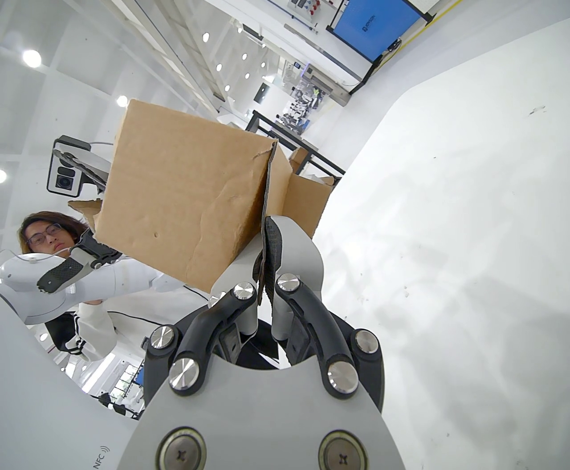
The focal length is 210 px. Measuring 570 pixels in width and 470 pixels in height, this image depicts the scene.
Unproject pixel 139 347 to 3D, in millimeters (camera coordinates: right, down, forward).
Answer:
(-429, 375, 735)

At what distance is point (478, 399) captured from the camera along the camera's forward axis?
0.415ft

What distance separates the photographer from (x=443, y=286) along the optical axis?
18.8cm

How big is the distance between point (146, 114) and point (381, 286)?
0.926ft

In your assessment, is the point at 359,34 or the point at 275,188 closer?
the point at 275,188

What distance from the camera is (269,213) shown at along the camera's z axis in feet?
0.412

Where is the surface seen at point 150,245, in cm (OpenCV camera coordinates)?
(-6.5, 0.5, 12.2)

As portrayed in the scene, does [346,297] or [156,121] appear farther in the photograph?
[346,297]

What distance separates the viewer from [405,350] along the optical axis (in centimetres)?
19.3

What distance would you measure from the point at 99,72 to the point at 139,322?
447.0 cm

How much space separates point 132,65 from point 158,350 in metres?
5.296

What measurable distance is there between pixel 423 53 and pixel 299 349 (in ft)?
10.645

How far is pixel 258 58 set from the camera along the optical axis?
5.105 metres

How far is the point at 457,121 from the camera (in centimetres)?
26.9

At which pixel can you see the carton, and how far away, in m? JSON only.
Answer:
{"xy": [187, 191], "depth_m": 0.116}

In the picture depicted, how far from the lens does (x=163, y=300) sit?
781mm

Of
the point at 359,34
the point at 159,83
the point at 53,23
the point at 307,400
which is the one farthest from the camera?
the point at 159,83

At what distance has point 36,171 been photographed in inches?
126.27
